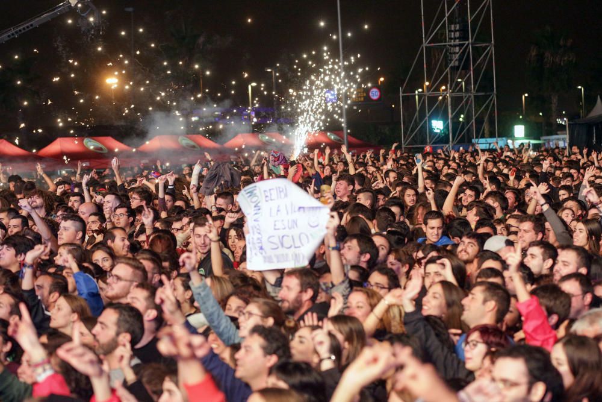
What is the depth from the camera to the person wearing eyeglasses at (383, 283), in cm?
657.4
